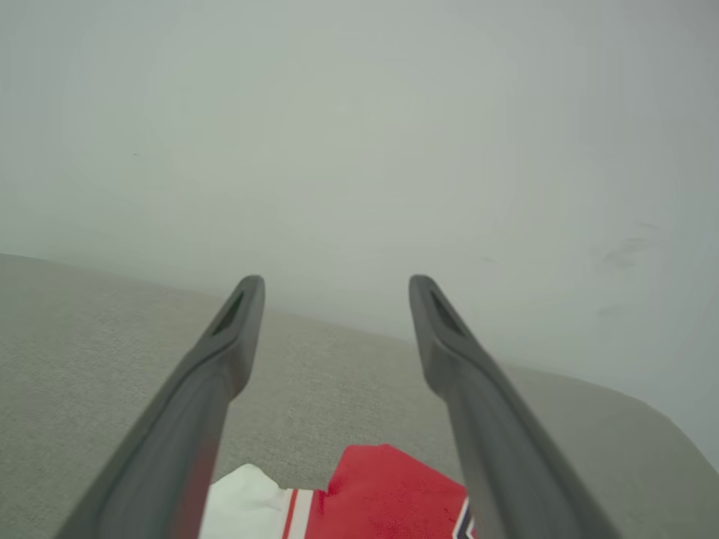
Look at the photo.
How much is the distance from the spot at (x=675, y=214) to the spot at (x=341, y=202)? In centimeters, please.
50 centimeters

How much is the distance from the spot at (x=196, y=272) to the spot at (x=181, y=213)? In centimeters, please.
12 centimeters

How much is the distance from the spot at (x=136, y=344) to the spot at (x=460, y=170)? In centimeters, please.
50 centimeters

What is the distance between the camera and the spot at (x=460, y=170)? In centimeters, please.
57 centimeters

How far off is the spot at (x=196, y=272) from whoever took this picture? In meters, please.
0.73 meters

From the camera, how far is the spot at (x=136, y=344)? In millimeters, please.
388 millimeters

